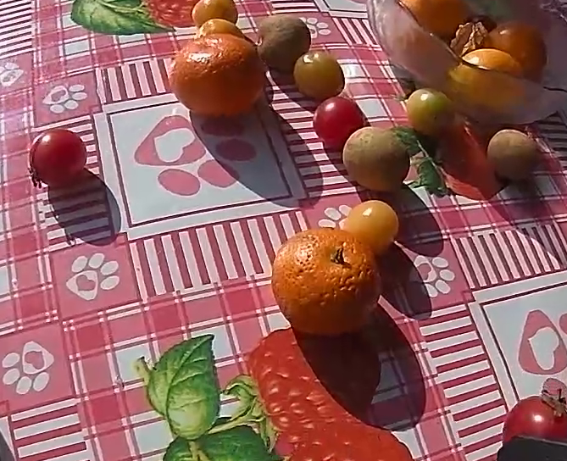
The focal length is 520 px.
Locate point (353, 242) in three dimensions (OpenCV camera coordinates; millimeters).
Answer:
(23, 4, 172)

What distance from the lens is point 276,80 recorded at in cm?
24.4

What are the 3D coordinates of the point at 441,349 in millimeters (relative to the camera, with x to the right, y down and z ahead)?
(61, 43, 189)

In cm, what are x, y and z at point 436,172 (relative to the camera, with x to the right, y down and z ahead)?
(6.9, -2.9, 23.4)

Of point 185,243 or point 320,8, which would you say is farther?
point 320,8

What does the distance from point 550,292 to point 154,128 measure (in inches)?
7.31

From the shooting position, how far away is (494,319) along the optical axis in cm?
20.1

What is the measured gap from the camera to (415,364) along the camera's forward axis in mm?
184

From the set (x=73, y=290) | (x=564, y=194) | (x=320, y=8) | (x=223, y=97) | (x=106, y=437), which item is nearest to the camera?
(x=106, y=437)

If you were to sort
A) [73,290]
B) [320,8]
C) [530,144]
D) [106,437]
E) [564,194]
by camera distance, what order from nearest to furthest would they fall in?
1. [106,437]
2. [73,290]
3. [530,144]
4. [564,194]
5. [320,8]

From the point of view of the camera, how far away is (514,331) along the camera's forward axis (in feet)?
0.656

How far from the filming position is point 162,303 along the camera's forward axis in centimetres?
17.8

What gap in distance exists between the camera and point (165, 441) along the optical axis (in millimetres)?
154

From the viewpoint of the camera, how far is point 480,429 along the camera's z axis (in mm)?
175

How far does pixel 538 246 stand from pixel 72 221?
0.659 feet

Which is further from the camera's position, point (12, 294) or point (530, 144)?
point (530, 144)

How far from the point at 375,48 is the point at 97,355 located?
0.210 m

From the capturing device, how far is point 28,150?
203 mm

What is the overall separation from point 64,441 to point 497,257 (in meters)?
0.188

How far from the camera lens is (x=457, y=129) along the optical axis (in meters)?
0.252

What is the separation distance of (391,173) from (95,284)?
4.72 inches

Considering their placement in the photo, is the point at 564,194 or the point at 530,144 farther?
the point at 564,194

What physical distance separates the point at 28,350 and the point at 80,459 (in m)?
0.043
